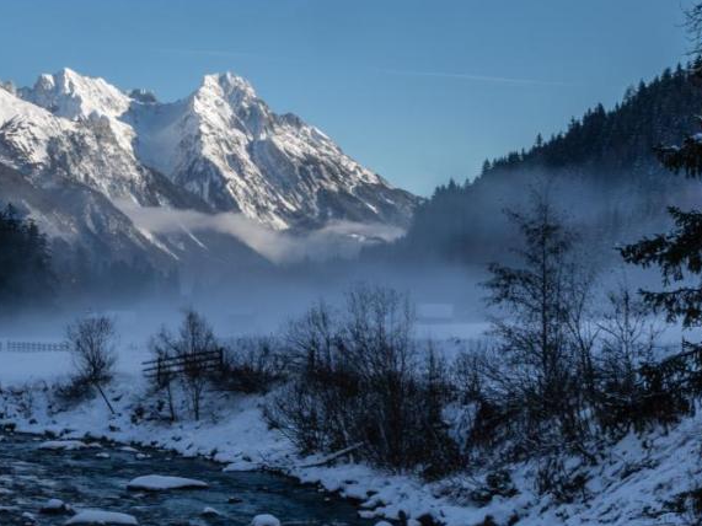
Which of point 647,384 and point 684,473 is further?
point 684,473

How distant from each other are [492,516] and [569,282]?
26.5 ft

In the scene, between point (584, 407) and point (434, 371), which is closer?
point (584, 407)

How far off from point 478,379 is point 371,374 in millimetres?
3784

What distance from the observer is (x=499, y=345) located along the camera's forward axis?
122 feet

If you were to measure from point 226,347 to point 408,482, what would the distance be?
25746 mm

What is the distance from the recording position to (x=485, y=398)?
34.0 metres

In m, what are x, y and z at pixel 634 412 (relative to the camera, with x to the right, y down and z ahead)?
(4.24, 2.28, 15.35)

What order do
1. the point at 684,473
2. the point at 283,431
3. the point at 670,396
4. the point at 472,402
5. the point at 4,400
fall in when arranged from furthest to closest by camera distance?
the point at 4,400 > the point at 283,431 > the point at 472,402 > the point at 684,473 > the point at 670,396

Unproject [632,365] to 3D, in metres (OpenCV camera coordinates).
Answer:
(8.46, 3.15, 30.87)

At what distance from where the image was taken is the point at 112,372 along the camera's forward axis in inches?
2196

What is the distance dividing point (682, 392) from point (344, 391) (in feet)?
78.9

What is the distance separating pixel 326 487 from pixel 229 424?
14.2 meters

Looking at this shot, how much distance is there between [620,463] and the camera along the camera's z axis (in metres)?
26.1

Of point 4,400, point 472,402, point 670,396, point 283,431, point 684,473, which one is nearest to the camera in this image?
point 670,396

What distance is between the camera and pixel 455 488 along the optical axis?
29678mm

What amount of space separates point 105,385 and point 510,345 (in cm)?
2991

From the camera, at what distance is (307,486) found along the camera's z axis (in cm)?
3458

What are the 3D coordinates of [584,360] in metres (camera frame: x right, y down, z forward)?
(6.83, 2.92, 29.85)

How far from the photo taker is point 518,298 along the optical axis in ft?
101

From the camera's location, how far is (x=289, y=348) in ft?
165

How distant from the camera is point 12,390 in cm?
5546

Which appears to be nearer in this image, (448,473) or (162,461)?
(448,473)
